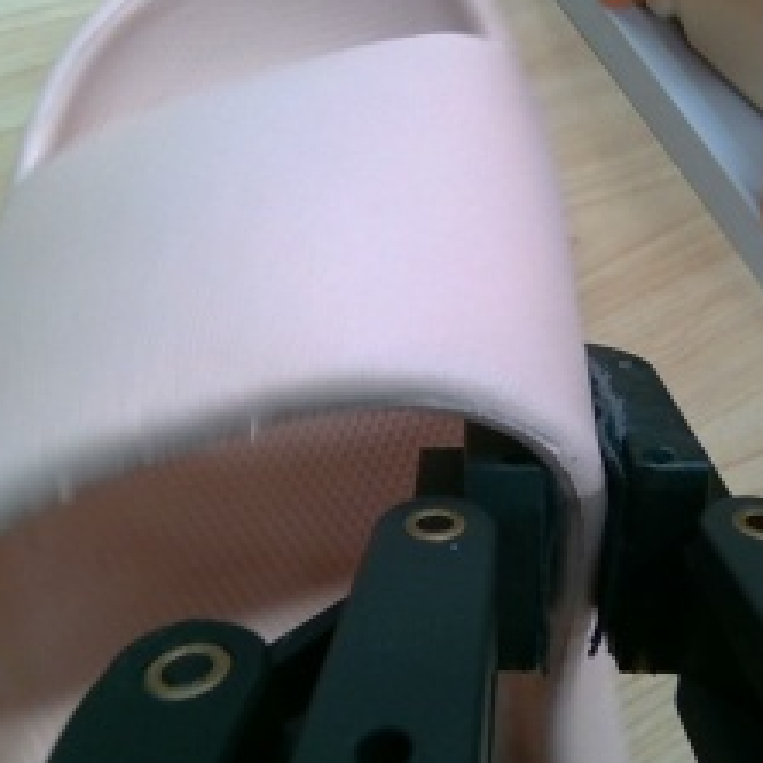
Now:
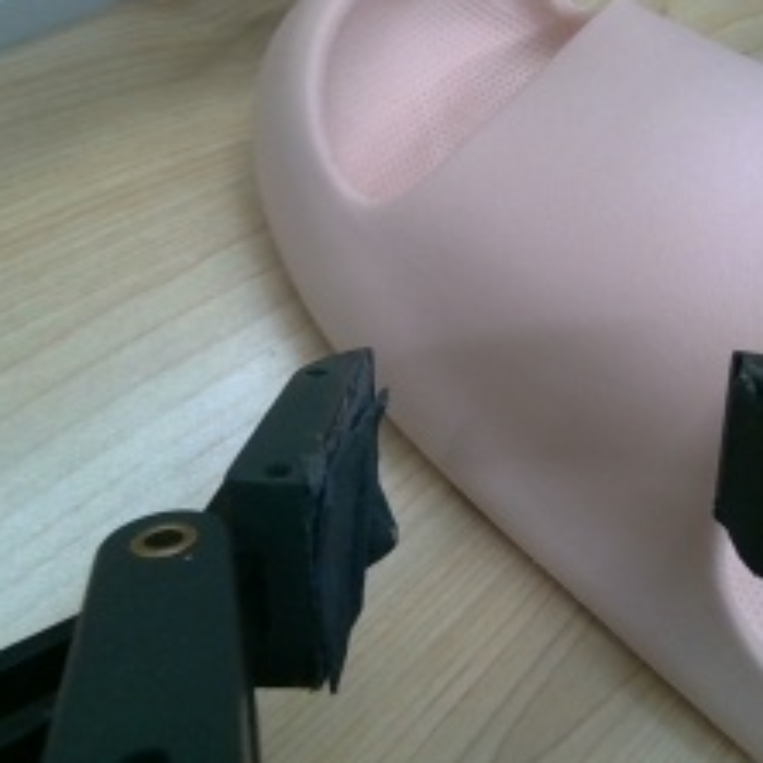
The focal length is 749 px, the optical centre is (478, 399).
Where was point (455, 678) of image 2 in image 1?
out of view
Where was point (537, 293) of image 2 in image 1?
out of view
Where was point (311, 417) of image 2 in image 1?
on the gripper
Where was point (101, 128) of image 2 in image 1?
out of view
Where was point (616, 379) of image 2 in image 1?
out of view
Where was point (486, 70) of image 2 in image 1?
out of view
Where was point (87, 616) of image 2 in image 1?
on the gripper
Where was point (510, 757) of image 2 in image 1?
out of view
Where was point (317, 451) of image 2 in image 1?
on the gripper
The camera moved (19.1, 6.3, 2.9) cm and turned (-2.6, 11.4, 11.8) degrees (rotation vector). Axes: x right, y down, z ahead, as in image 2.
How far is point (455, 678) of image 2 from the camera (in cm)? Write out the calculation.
Same point in image 1: out of view, so can't triangulate
Depth by eye ≈ 15.5 cm
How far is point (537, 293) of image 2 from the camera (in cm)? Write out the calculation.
Same point in image 1: out of view, so can't triangulate
Depth by eye ≈ 13.6 cm
